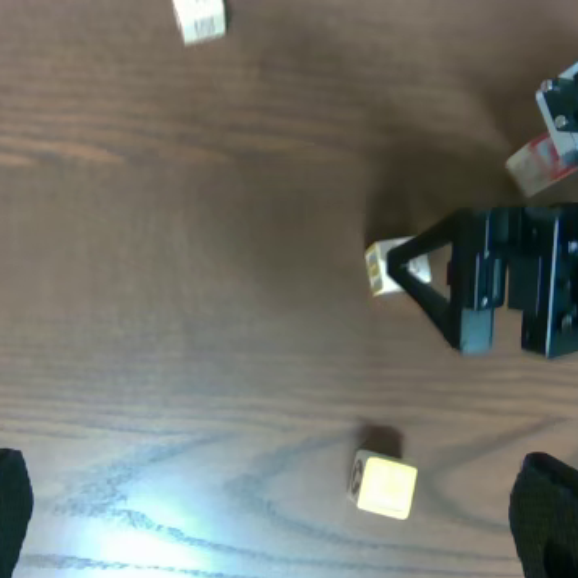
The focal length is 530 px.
How far must the end effector travel sideways and vertically to aim directly at the block @ (382, 483) in millimeters? Digits only. Positive means right and up.
68, -161
How far does the TCP still need to travel forward to reach the level of the block @ (382, 483) in millimeters? Digits only.
154
